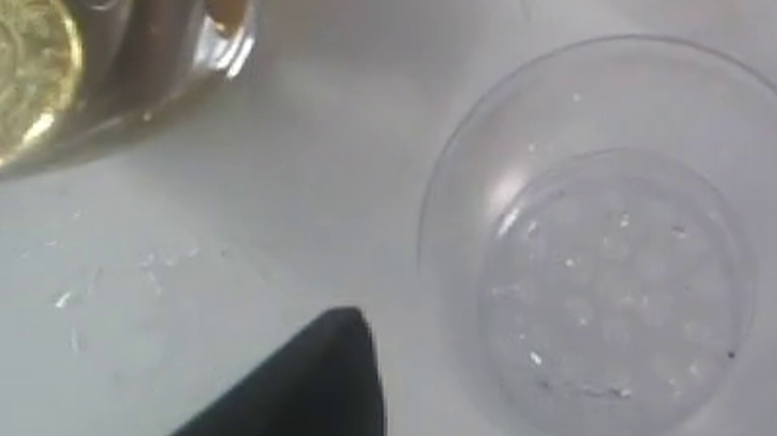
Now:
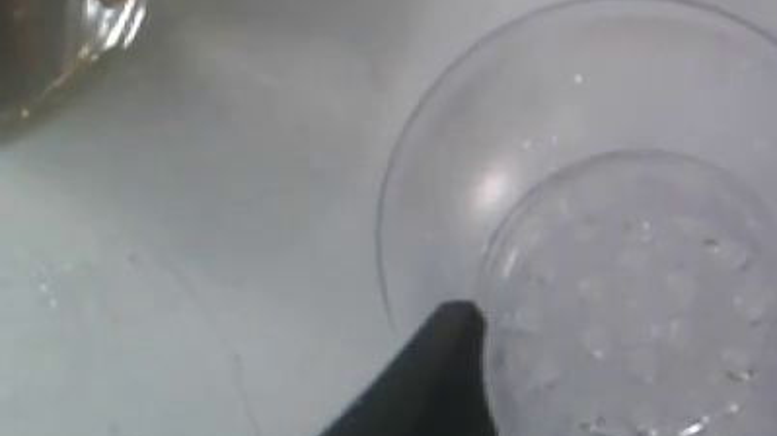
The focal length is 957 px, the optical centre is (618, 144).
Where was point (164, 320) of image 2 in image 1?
[248, 304]
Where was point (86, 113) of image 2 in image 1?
[199, 130]
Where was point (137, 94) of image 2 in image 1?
[239, 115]
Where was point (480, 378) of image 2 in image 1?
on the gripper
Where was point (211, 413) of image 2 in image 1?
hidden
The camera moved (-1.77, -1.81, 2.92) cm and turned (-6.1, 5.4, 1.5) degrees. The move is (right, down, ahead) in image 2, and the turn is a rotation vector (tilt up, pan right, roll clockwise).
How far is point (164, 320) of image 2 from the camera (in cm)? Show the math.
Match in image 1: (248, 304)
Lens distortion: small
With the camera's turn undone = (248, 304) rotated by (6.1, -5.4, -1.5) degrees = (149, 216)
Disparity in y = 216 - 320 = -104 px
Pixels from centre = 216 - 144 = 72 px
Depth = (focal length * move down - pixels from centre * move ahead) / disparity = (957 * (-1.81) - 72 * 2.92) / (-104) = (-1732.17 - 210.24) / (-104) = -1942.41 / (-104) = 18.7 cm
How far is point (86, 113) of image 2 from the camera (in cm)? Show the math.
Match in image 1: (199, 130)
Lens distortion: small
With the camera's turn undone = (199, 130) rotated by (6.1, -5.4, -1.5) degrees = (82, 37)
Disparity in y = 37 - 113 = -76 px
Pixels from centre = 37 - 144 = -107 px
Depth = (focal length * move down - pixels from centre * move ahead) / disparity = (957 * (-1.81) - (-107) * 2.92) / (-76) = (-1732.17 - (-312.44)) / (-76) = -1419.73 / (-76) = 18.7 cm
